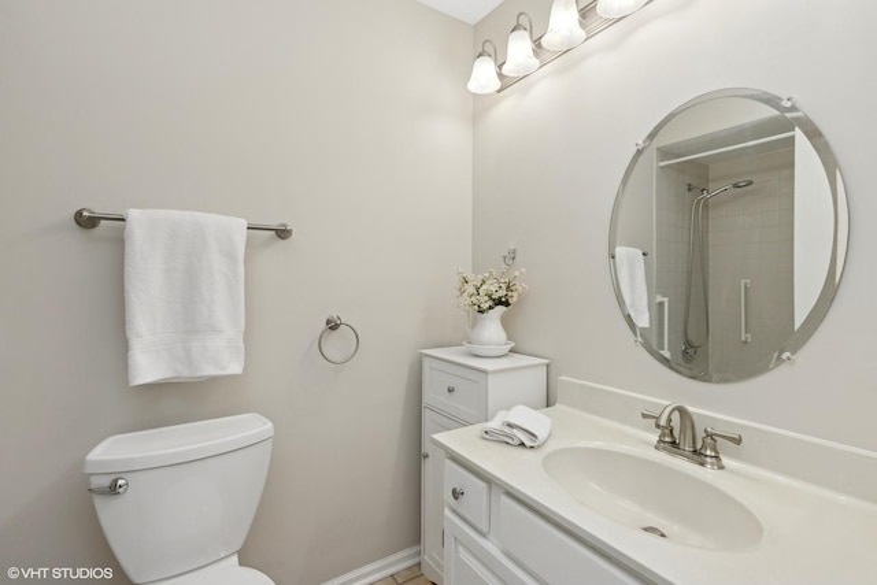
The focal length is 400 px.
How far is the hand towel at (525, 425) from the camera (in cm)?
113.1
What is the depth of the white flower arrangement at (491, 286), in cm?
158.0
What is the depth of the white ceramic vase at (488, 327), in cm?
157.9
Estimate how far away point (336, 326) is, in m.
1.58
